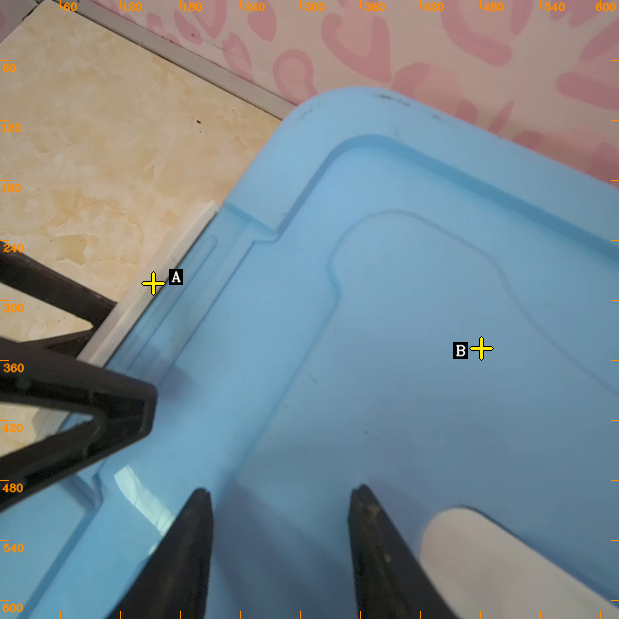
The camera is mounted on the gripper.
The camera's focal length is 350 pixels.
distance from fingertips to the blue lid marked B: 76 millimetres
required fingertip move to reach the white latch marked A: left: 40 millimetres; up: 42 millimetres; forward: 48 millimetres
